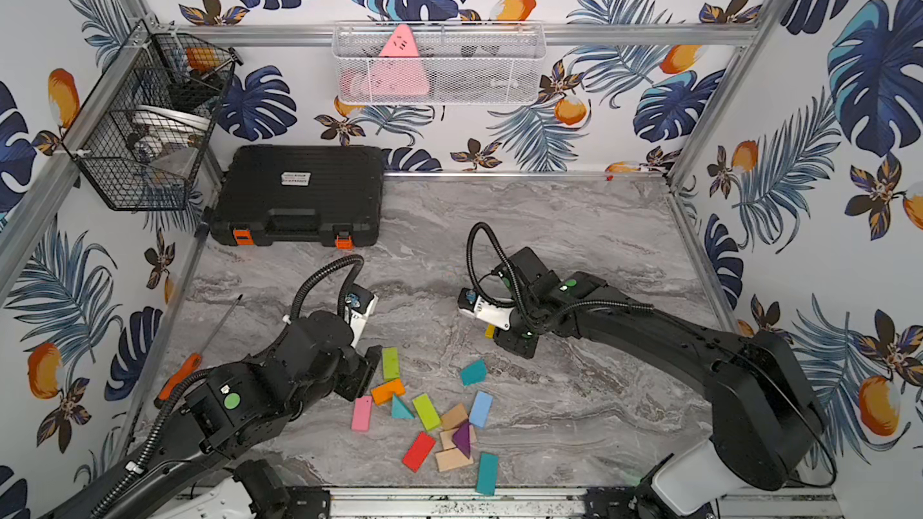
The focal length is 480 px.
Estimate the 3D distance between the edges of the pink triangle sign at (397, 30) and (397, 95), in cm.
11.9
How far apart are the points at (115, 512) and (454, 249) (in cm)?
78.6
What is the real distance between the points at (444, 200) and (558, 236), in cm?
28.5
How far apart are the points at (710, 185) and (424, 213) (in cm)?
68.0
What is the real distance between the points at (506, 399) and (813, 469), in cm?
53.3
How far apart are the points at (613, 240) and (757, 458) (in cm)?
70.3
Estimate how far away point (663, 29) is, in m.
0.96
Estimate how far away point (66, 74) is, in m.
0.75
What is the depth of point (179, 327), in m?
0.99
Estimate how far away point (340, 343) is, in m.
0.52
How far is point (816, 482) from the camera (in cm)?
82.5
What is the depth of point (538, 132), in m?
1.18
